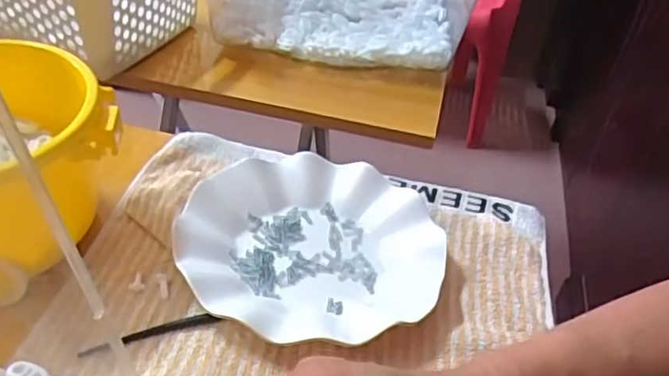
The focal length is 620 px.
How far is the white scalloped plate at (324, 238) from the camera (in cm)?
44.7
